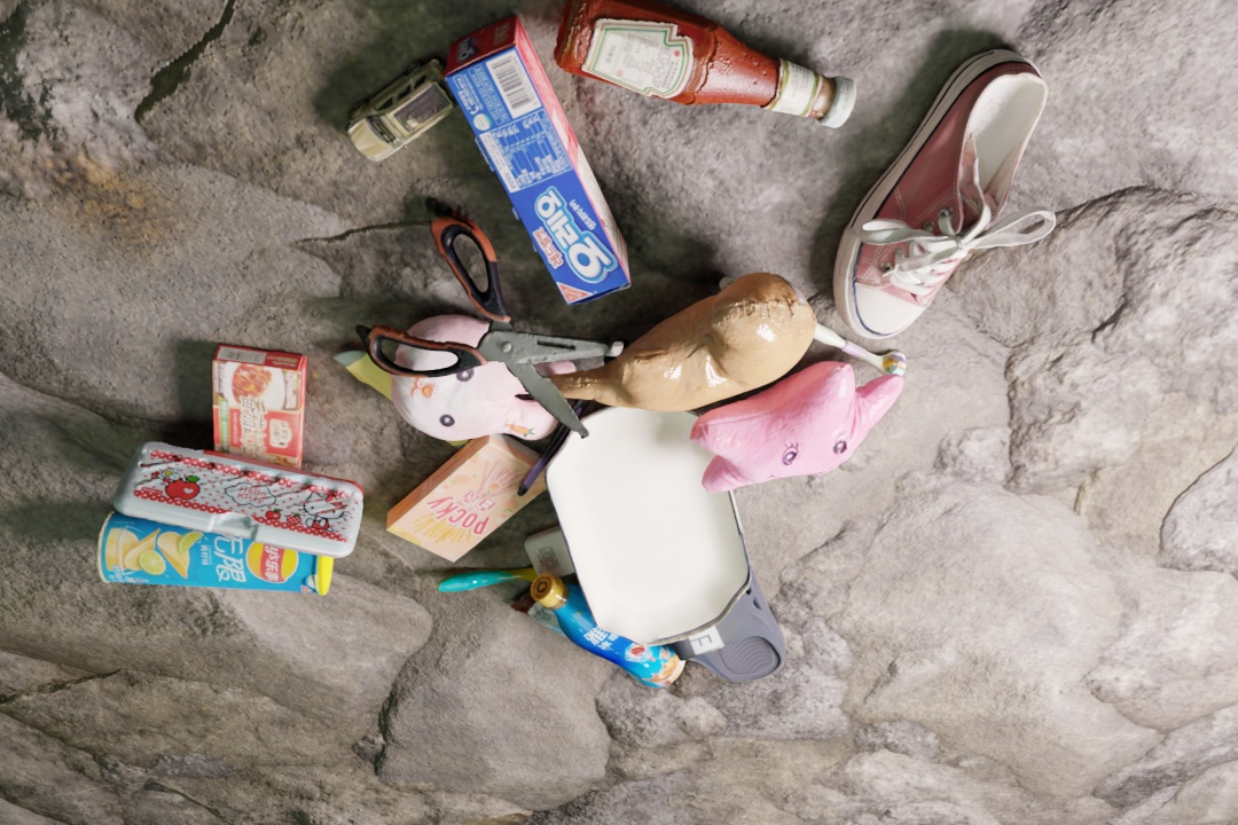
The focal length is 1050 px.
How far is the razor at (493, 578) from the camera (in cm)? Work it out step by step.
Opposite edges: (437, 585), (534, 571)
Actual size parallel to the image plane ≈ 10.1 cm
Size in pixels = √((534 − 437)² + (585 − 571)²) = 98 px
Distance = focal length × actual size / size in pixels = 1050 × 10.1 / 98 = 108.2 cm
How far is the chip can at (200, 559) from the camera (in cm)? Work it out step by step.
Opposite edges: (99, 545), (332, 578)
Actual size parallel to the image plane ≈ 22.8 cm
Size in pixels = √((332 − 99)² + (578 − 545)²) = 235 px
Distance = focal length × actual size / size in pixels = 1050 × 22.8 / 235 = 101.9 cm
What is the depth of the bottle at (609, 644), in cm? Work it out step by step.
Opposite edges: (531, 583), (674, 681)
Actual size parallel to the image plane ≈ 18.0 cm
Size in pixels = √((674 − 531)² + (681 − 583)²) = 173 px
Distance = focal length × actual size / size in pixels = 1050 × 18.0 / 173 = 109.2 cm
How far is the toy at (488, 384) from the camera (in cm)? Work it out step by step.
Opposite edges: (395, 409), (545, 411)
Actual size parallel to the image plane ≈ 12.9 cm
Size in pixels = √((545 − 395)² + (411 − 409)²) = 150 px
Distance = focal length × actual size / size in pixels = 1050 × 12.9 / 150 = 90.3 cm
